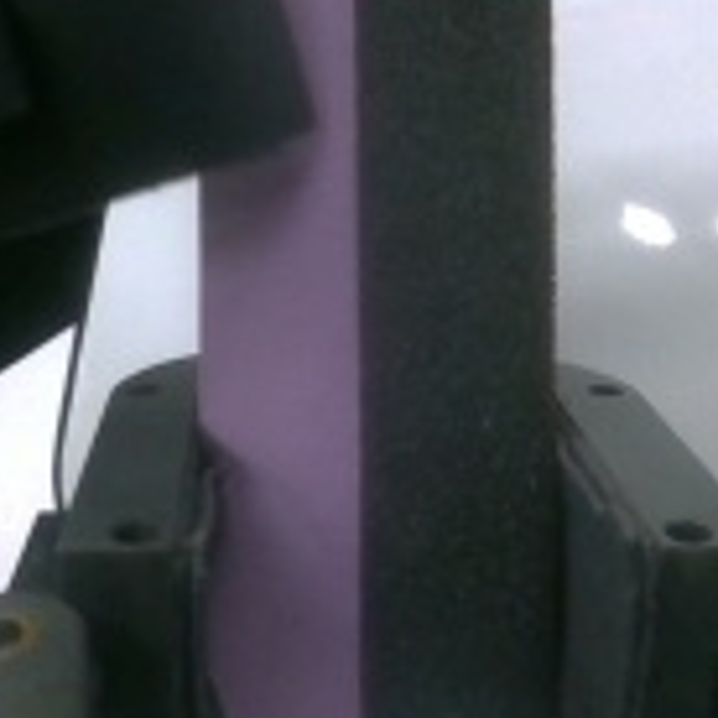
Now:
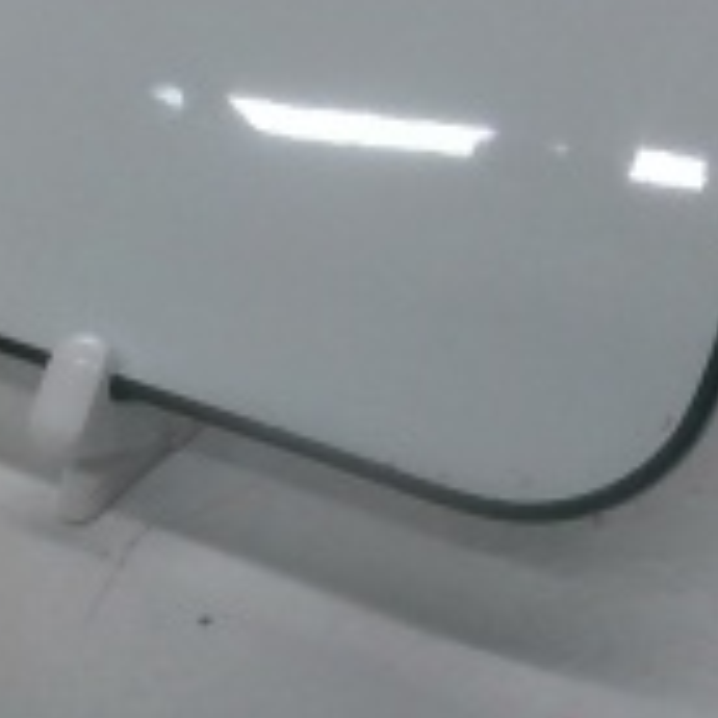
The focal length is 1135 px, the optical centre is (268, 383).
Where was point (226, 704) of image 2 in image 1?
out of view
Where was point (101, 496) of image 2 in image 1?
out of view
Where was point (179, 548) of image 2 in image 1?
out of view
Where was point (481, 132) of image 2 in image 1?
out of view
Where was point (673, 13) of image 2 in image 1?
out of view
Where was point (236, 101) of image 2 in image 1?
out of view
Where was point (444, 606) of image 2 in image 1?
out of view
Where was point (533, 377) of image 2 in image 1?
out of view
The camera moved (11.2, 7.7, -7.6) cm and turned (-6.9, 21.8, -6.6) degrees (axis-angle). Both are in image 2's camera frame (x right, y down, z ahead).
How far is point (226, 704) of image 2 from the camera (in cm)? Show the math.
In image 1: out of view, so can't triangulate
Estimated depth ≈ 18.2 cm
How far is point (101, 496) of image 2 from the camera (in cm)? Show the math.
In image 1: out of view, so can't triangulate
Estimated depth ≈ 21.8 cm
